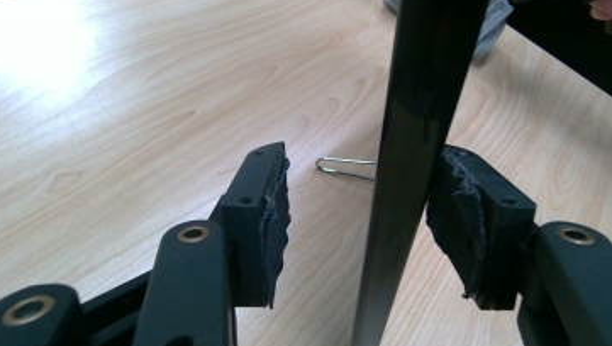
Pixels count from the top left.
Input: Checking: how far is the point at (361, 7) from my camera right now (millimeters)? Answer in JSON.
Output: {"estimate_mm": 458}
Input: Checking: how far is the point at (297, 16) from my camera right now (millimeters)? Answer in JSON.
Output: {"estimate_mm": 409}
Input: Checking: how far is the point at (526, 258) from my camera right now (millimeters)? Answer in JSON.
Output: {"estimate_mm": 71}
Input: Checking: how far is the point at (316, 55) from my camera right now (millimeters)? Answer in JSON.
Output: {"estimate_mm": 378}
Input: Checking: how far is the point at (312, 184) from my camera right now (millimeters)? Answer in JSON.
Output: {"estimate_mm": 286}
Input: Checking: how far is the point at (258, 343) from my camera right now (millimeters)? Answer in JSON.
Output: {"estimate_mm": 212}
